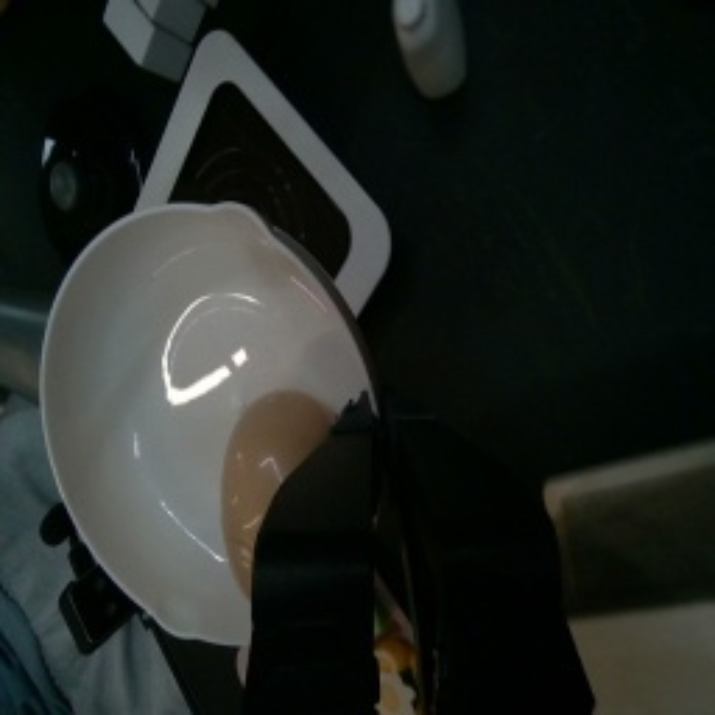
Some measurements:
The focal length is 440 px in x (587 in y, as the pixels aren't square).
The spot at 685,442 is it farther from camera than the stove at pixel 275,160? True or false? False.
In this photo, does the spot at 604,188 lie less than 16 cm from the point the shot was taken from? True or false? False.
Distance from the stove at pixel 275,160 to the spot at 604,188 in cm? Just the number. 18.0
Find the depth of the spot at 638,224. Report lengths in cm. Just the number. 21.7
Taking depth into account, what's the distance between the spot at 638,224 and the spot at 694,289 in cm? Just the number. 3.4
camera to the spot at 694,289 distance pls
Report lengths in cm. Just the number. 21.0
